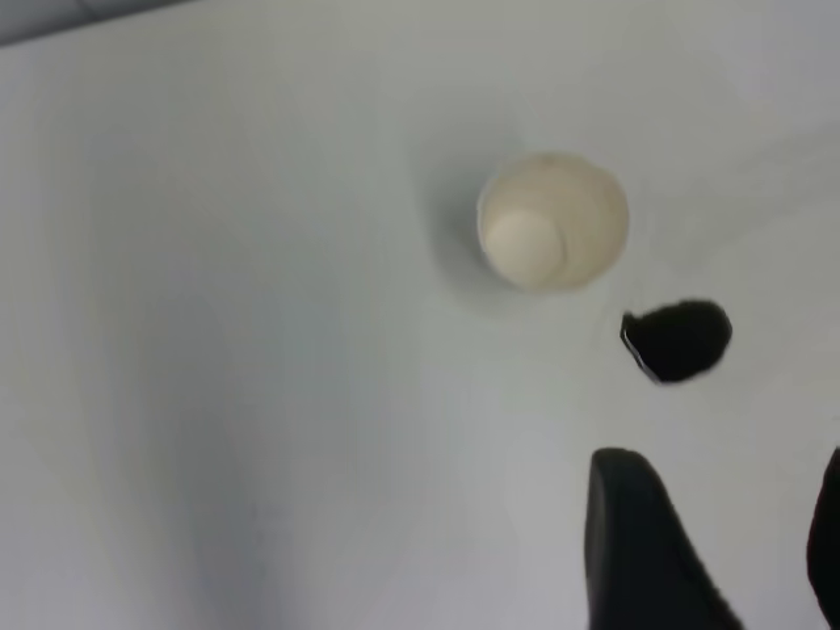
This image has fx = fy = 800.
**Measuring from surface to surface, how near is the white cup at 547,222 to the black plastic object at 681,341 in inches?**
1.3

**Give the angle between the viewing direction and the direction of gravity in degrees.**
6

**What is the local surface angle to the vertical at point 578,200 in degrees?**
30

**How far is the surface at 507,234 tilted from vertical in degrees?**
80

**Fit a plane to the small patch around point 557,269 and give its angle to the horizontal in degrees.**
18

